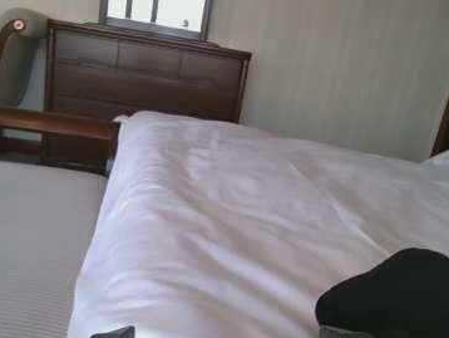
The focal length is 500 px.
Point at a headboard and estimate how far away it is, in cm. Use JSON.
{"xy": [107, 72], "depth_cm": 280.8}
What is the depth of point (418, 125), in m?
3.593
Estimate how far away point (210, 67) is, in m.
2.857
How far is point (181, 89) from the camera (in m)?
2.879
